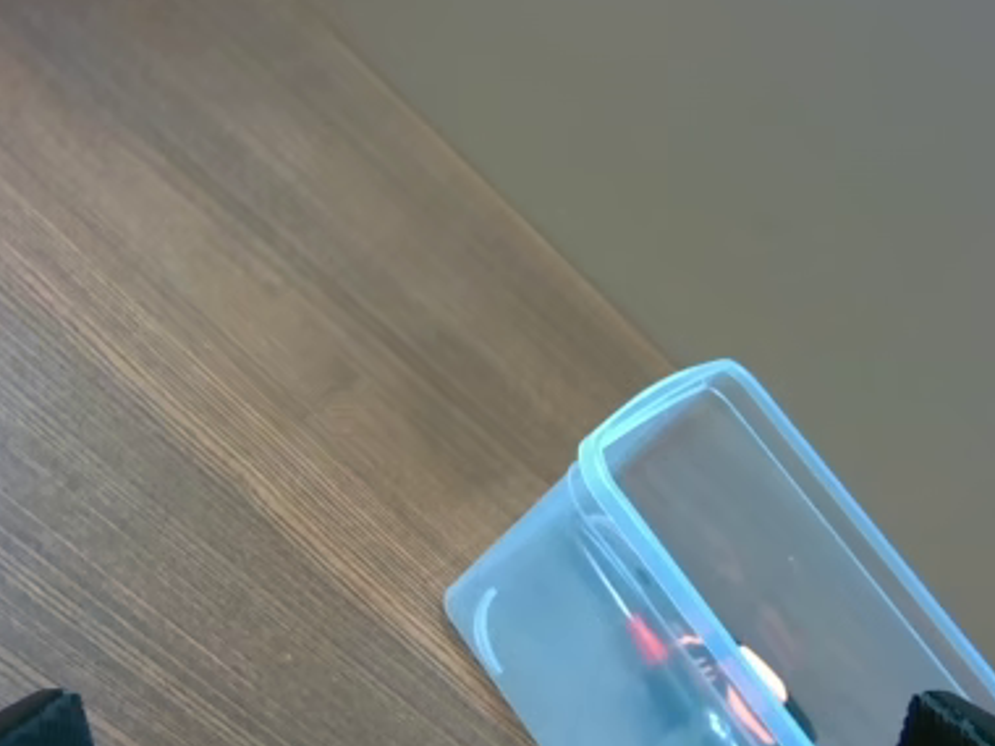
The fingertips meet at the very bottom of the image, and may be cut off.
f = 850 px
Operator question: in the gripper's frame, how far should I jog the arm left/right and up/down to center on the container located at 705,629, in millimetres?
right: 60 mm, down: 90 mm
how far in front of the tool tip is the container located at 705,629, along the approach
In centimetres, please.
12.9 cm
